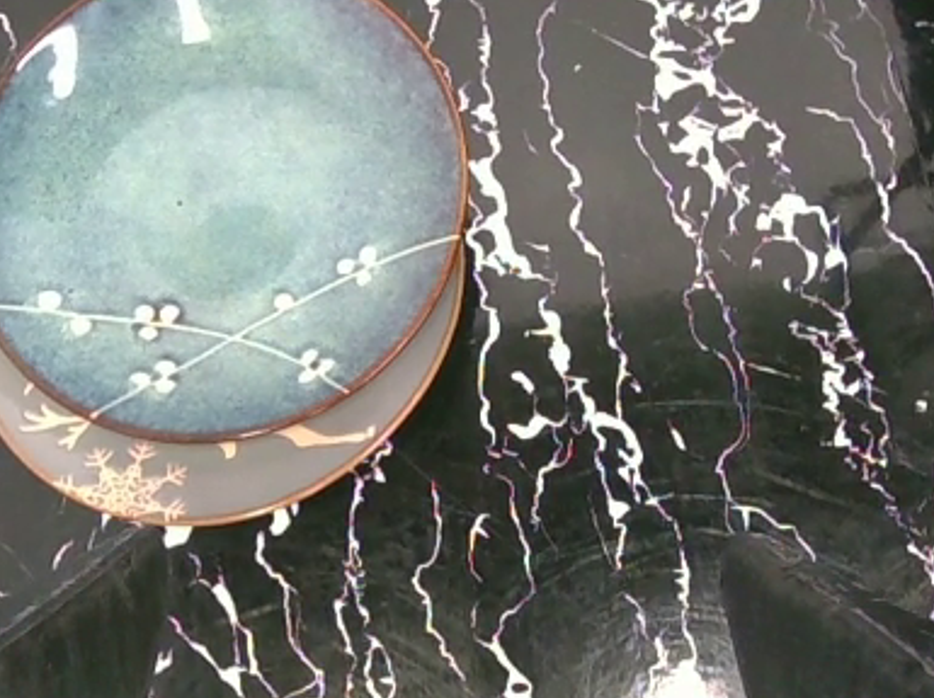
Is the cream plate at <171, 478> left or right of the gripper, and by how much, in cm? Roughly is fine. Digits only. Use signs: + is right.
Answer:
-12
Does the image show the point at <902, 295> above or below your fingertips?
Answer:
above
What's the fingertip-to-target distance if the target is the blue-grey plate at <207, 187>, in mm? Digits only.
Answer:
306
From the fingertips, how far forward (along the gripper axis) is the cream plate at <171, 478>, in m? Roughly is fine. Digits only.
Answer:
0.15
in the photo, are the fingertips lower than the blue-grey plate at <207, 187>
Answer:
yes
